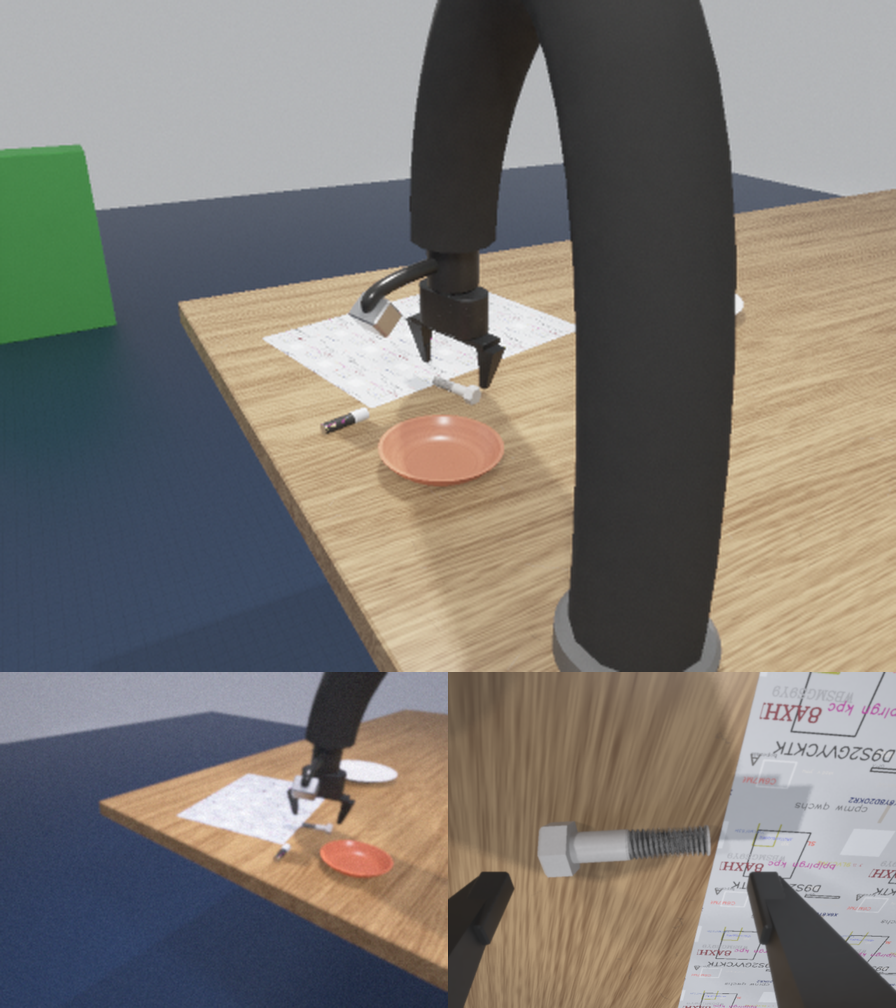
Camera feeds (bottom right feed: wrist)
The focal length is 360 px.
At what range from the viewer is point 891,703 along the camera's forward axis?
94 mm

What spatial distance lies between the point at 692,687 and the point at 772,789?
0.04 m

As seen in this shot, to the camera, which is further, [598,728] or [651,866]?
[651,866]

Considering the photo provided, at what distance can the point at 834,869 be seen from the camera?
0.14 metres

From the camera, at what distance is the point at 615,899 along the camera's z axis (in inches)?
5.61

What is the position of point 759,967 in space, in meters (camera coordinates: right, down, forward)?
(0.043, 0.062, 0.179)

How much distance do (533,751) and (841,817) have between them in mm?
96

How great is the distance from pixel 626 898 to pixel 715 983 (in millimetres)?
80

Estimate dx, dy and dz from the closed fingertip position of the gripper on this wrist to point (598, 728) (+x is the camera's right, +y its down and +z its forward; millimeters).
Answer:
(-8, -41, -6)

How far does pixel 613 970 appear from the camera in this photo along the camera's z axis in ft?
0.58

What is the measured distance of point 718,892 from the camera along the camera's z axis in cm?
14.1

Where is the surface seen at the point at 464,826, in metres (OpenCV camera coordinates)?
(-0.067, -0.004, 0.116)

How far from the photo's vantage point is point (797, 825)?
12.0 centimetres

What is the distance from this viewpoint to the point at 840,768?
4.19 inches

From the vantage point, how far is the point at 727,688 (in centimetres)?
9.0

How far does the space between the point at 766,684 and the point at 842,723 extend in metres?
0.02

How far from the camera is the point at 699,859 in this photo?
0.425ft

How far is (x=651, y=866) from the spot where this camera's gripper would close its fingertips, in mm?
29

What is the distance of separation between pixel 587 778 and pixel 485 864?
5.3 cm

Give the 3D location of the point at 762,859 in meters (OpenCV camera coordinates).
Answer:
(0.032, 0.007, 0.130)

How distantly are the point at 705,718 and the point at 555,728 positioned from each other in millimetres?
40
